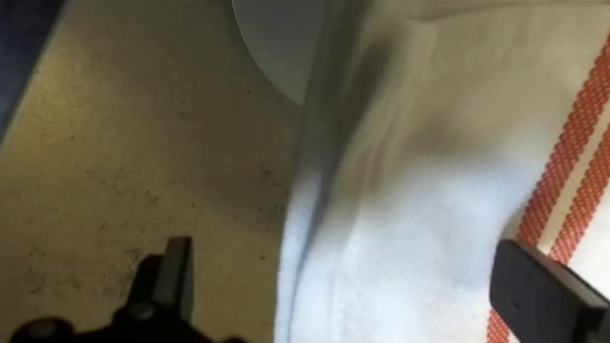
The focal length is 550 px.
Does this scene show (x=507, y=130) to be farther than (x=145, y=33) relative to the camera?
No

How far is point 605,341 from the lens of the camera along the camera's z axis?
11.0 centimetres

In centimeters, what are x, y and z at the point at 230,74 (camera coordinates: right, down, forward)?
(-13.5, -17.4, 98.1)

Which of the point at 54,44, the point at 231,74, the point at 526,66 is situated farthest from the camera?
the point at 231,74

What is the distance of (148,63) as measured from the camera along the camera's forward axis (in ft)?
3.010

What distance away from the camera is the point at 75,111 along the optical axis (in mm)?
909

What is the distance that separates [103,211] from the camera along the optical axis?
1009 mm

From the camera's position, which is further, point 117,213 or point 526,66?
point 117,213

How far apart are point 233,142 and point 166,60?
204 mm

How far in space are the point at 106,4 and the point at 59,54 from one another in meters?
0.112

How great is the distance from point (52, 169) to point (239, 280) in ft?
1.539

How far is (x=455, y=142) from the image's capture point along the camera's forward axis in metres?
0.147

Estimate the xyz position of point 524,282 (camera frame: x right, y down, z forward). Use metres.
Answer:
(0.058, 0.030, 0.153)

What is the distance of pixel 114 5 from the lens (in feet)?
2.805

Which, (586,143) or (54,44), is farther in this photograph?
(54,44)

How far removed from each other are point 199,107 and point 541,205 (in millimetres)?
878

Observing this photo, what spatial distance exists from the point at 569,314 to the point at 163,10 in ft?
2.828

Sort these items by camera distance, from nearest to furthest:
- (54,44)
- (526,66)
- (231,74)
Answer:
(526,66), (54,44), (231,74)

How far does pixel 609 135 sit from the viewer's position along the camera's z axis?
0.157 m

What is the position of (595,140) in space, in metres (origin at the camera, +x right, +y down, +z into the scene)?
(0.076, -0.008, 0.156)

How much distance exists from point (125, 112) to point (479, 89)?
87.8 cm

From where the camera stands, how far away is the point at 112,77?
906 millimetres

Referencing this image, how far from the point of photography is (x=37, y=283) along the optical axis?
1.024 m
